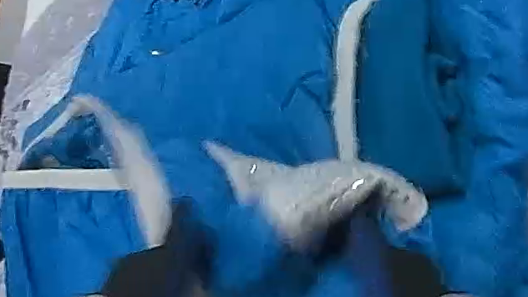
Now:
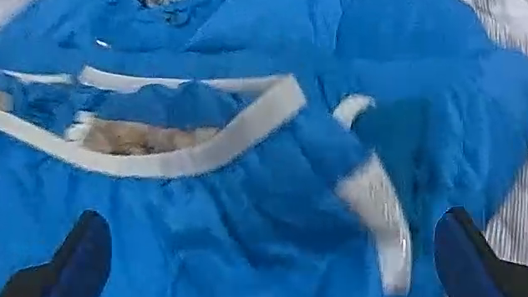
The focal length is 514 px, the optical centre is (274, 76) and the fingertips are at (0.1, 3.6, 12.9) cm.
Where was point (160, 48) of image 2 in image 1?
[197, 34]
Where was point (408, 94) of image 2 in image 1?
out of view
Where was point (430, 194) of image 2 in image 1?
[464, 78]
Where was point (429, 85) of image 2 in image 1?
out of view
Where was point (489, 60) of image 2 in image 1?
out of view
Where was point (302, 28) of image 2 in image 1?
out of view
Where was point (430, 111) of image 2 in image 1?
out of view
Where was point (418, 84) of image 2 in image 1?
out of view
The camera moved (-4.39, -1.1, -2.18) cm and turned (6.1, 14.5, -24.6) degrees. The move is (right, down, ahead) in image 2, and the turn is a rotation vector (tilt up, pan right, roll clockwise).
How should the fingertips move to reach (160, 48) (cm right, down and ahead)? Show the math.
Match in image 1: (197, 34)
Lens distortion: small
Corrected for the turn = (197, 34) rotated by (-6.1, -14.5, 24.6) degrees = (76, 28)
Parallax in x = 76 − 160 = -84 px
Pixels from centre = 76 − 274 = -198 px
Depth = (focal length × move right − pixels from centre × move ahead) ÷ parallax = (514 × (-4.39) − (-198) × (-2.18)) ÷ (-84) = (-2256.46 − 431.64) ÷ (-84) = -2688.1 ÷ (-84) = 32.0 cm
Right of the camera = (x − centre x) × depth ÷ focal length = (160 − 274) × 32.0 ÷ 514 = -7.1 cm
Down from the camera = (y − centre y) × depth ÷ focal length = (48 − 76) × 32.0 ÷ 514 = -1.7 cm
From the fingertips = (right, down, depth) − fingertips = (-7.1, -1.7, 32.0) − (0.1, 3.6, 12.9) = (-7.2, -5.3, 19.1) cm
Between the fingers? no
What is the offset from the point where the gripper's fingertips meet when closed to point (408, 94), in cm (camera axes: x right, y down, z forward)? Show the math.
Match in image 1: out of view, so can't triangulate
Estimated depth ≈ 19.8 cm
Right of the camera = (x − centre x) × depth ÷ focal length = (408 − 274) × 19.8 ÷ 514 = 5.2 cm
Down from the camera = (y − centre y) × depth ÷ focal length = (94 − 76) × 19.8 ÷ 514 = 0.7 cm
From the fingertips = (right, down, depth) − fingertips = (5.2, 0.7, 19.8) − (0.1, 3.6, 12.9) = (5.1, -2.9, 6.9) cm
Between the fingers? no
